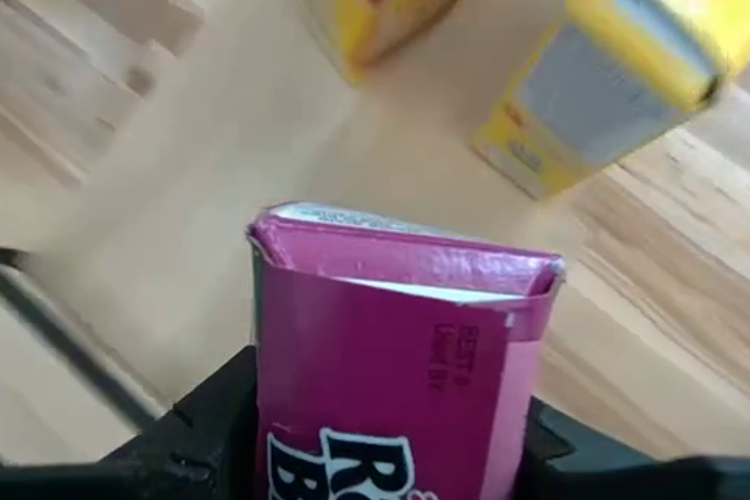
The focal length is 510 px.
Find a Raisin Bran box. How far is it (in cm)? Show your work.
Pixel: (404, 309)
Edge pixels: (258, 381), (533, 381)
Span in the image = 533 − 258 = 275 px
Physical span ≈ 3.5 cm
Distance = focal length × physical span ÷ span in the image = 510 × 3.5 ÷ 275 = 6.5 cm
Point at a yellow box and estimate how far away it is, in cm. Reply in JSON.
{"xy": [631, 67], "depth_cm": 11.3}
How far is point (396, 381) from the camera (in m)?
0.064
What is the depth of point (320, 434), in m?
0.066
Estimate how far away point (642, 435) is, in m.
0.353
